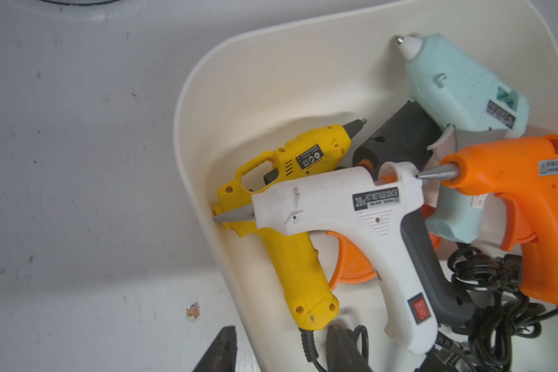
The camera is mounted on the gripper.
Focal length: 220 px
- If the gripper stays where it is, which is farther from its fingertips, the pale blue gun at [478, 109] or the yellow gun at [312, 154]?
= pale blue gun
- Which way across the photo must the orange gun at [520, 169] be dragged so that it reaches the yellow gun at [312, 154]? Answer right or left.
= left
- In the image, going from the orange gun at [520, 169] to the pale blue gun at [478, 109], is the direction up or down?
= up
